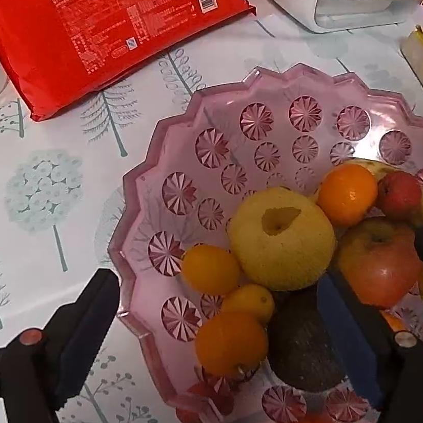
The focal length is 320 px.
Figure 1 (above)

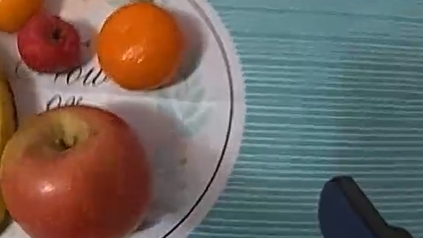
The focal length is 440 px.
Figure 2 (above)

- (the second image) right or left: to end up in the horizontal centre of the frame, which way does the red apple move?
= right
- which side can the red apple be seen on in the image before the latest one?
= right
